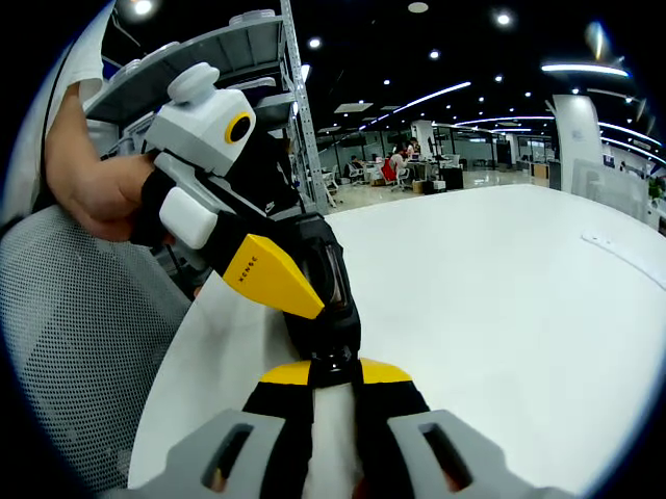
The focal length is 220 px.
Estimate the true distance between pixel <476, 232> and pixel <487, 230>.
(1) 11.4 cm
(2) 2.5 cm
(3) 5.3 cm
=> 2
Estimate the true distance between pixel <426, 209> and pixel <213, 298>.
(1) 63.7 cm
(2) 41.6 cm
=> 2
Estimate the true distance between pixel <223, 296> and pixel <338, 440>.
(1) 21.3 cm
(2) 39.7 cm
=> 1
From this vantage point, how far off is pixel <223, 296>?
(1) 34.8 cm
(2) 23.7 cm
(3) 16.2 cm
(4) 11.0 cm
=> 2
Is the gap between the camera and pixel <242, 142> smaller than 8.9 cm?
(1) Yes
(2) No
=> 2
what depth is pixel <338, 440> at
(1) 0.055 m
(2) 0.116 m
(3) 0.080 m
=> 3
